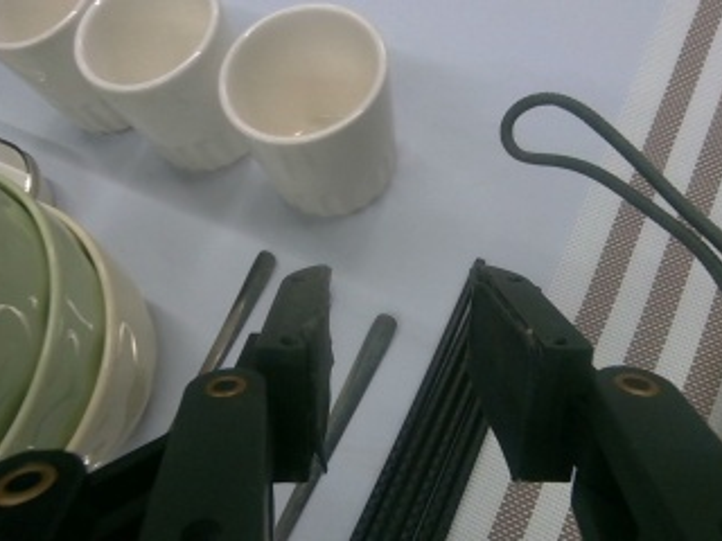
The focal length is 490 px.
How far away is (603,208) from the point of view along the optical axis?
0.704ft

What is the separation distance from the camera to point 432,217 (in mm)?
225

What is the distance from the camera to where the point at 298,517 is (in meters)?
0.193

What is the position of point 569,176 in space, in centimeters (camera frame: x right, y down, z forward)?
(9.4, -4.2, 22.2)

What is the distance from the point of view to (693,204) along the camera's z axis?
0.209m

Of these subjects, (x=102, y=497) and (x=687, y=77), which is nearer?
(x=102, y=497)

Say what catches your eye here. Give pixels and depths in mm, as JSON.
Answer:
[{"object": "spoon handle", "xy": [357, 373], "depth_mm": 206}, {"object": "chopsticks", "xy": [429, 449], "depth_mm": 191}, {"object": "cups", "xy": [303, 107], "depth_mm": 227}]

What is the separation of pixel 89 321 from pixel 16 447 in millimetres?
40

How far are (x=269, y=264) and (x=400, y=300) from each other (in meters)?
0.063

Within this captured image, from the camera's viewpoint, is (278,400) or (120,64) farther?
(120,64)

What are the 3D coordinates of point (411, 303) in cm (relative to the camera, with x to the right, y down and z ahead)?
(2.2, 1.4, 21.4)

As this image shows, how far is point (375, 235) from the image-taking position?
0.226 m

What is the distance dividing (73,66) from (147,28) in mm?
38

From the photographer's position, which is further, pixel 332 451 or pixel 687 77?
pixel 687 77

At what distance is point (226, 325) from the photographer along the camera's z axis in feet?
0.729

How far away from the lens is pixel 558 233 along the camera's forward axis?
0.214 meters

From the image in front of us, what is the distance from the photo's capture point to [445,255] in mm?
218

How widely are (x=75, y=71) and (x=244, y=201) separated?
9.5 cm
